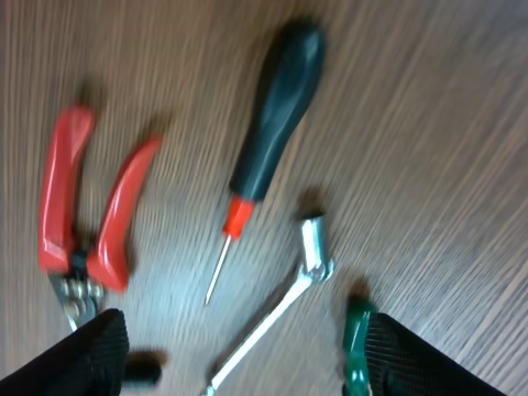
Query: Find: distance between gripper tips and the pliers at x=86, y=270. [cm] Answer in JSON.
Result: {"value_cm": 14.0}
